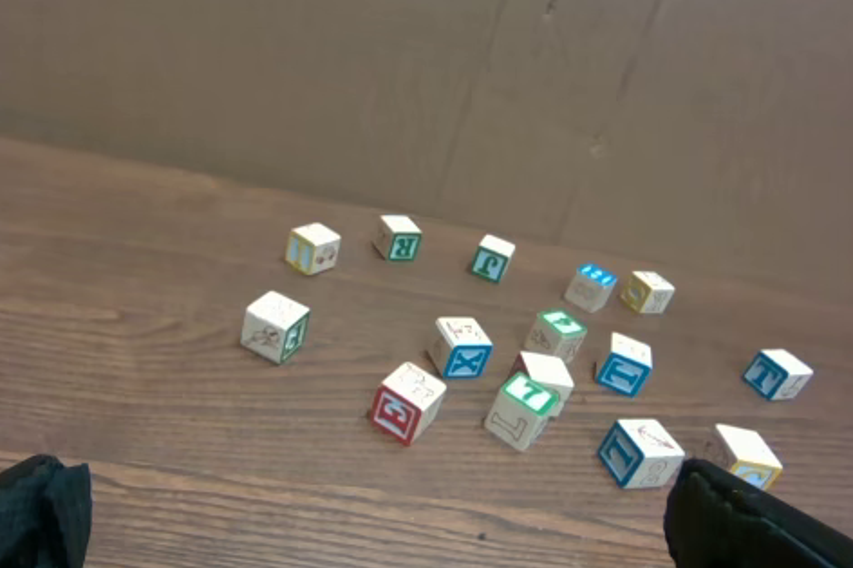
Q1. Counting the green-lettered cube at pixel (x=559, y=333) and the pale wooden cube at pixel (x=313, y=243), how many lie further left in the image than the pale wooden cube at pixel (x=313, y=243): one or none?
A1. None

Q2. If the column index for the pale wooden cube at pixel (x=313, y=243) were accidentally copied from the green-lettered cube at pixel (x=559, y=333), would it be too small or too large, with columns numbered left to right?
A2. Too large

